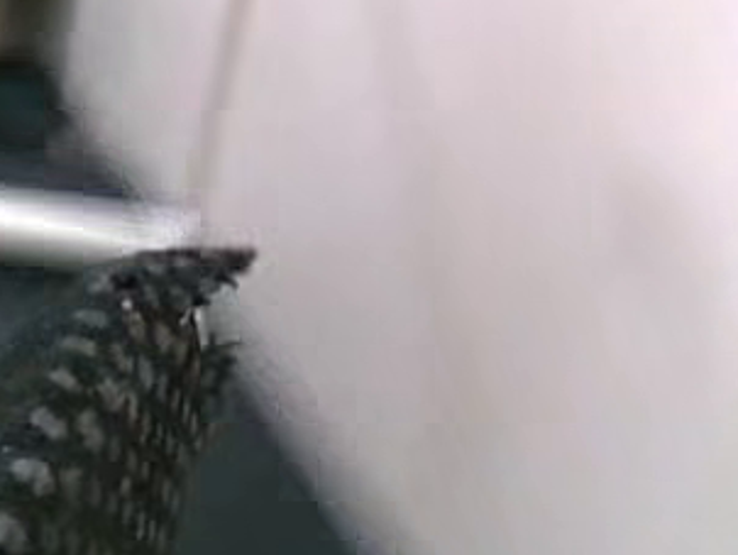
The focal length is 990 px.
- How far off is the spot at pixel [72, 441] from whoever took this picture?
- It's about 6.9 cm away.
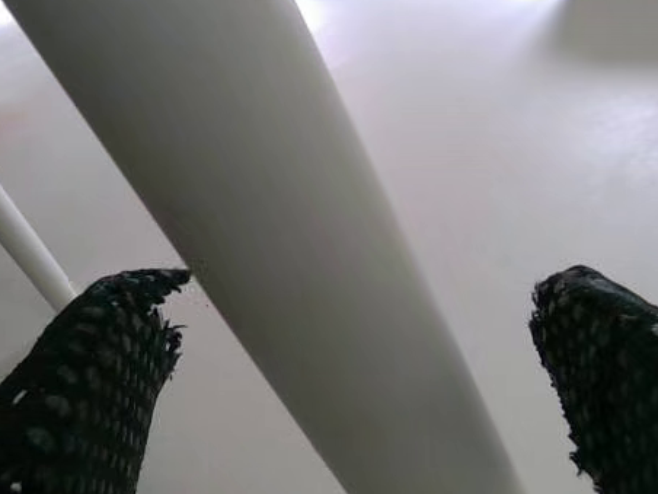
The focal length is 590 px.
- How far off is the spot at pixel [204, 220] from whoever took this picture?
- It's about 7.5 cm away.
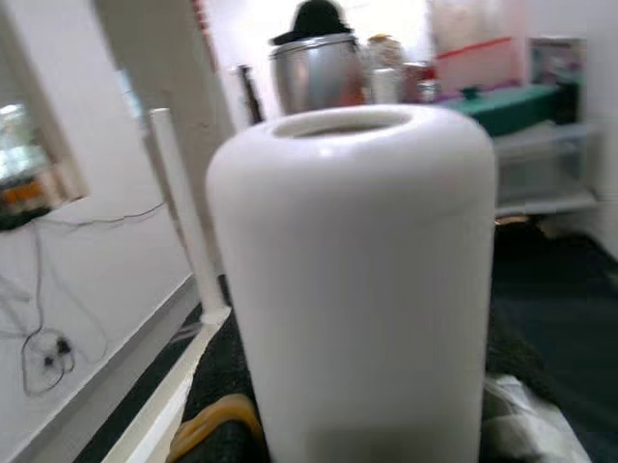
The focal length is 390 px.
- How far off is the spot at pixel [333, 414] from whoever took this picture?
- It's about 6.0 cm away.
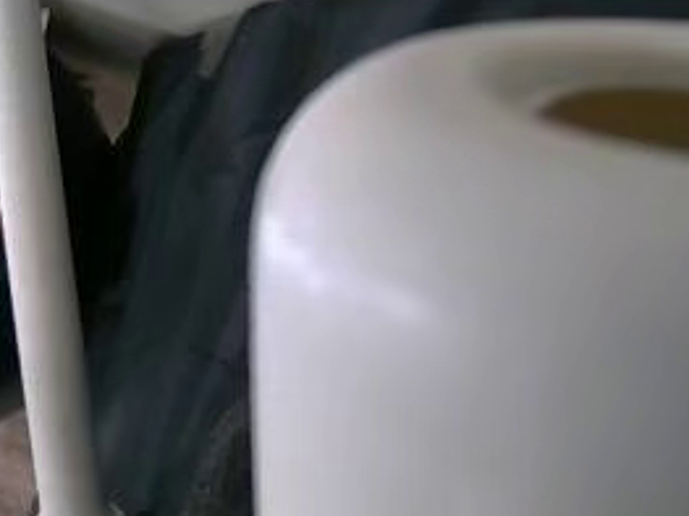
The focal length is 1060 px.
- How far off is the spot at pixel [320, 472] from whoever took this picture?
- It's about 6.1 cm away.
